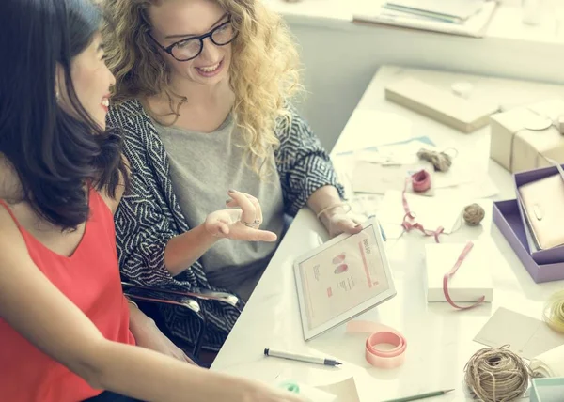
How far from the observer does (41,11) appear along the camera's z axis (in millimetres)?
1252

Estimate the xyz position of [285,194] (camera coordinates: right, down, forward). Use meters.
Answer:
(0.01, -0.02, 2.10)

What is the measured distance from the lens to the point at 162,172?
6.08ft

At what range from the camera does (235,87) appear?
1.96 meters

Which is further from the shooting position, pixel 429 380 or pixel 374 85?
pixel 374 85

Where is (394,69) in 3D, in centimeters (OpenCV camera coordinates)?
(37, -44, 260)

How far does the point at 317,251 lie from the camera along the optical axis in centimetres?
177

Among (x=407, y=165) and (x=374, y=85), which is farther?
(x=374, y=85)

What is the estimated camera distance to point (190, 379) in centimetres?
125

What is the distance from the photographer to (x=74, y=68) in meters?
1.35

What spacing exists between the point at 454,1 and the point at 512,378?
5.16 feet

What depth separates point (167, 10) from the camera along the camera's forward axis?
5.73 ft

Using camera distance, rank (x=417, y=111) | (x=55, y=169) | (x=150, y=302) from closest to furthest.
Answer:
(x=55, y=169)
(x=150, y=302)
(x=417, y=111)

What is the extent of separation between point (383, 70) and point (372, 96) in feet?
0.59

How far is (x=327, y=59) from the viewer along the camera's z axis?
2736 mm

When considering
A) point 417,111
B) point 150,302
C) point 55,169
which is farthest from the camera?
point 417,111

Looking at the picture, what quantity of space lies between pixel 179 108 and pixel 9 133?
0.63m

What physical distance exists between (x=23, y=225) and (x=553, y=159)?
127cm

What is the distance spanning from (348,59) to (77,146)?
58.0 inches

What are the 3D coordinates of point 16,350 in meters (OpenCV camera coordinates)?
(-0.50, 0.28, 1.46)

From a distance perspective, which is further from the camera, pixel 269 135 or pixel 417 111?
pixel 417 111

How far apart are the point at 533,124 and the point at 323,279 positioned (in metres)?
0.75

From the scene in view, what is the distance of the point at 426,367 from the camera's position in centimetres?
150
